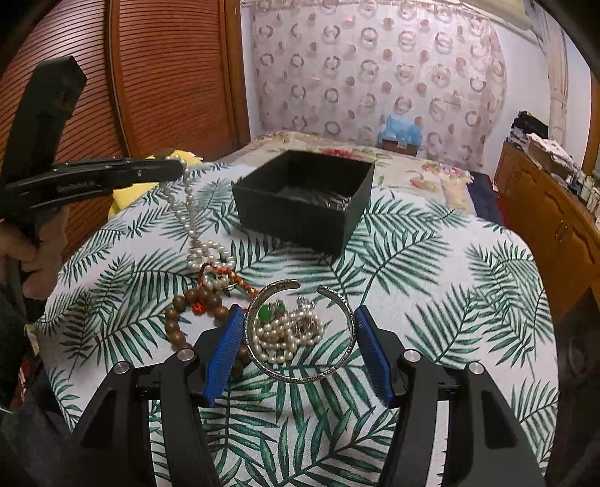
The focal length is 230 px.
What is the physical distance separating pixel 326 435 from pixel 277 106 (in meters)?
2.41

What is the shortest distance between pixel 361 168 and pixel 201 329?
0.26 metres

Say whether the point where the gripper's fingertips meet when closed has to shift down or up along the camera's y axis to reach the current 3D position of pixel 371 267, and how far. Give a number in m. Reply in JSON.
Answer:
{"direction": "up", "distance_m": 0.022}

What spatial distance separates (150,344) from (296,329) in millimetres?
133

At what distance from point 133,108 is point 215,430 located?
1.05 metres

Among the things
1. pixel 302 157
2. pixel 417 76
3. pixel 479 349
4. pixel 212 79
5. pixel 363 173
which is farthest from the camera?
pixel 417 76

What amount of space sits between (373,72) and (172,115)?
1616 millimetres

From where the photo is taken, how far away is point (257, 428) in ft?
0.40

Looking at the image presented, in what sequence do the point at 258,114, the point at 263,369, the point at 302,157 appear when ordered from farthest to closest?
the point at 258,114, the point at 302,157, the point at 263,369

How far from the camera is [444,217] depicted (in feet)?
0.90

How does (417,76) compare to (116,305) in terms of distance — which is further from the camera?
(417,76)

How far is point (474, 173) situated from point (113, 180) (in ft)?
5.17

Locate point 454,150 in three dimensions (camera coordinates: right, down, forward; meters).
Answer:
(1.348, -0.888, 1.521)

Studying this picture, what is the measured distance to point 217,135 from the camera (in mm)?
1148

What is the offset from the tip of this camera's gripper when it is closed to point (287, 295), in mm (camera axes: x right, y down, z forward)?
(-11, 1, 72)

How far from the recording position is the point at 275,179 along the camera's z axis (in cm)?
30.4

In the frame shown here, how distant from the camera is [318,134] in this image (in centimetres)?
200.4

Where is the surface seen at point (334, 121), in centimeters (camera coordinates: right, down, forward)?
(32.5, -120.7, 186.3)

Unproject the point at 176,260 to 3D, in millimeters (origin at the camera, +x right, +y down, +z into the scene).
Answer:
(-140, 8, 239)

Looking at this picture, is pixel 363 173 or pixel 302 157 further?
pixel 302 157

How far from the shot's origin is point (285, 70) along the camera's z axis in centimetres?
164.9

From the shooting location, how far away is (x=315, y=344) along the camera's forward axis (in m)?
0.17

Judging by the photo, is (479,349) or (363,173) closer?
(479,349)

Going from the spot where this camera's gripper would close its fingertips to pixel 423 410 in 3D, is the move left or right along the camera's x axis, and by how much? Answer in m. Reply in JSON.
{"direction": "right", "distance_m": 0.035}

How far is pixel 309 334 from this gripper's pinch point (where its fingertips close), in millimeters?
45

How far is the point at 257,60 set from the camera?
1.64m

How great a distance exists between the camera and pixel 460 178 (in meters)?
1.00
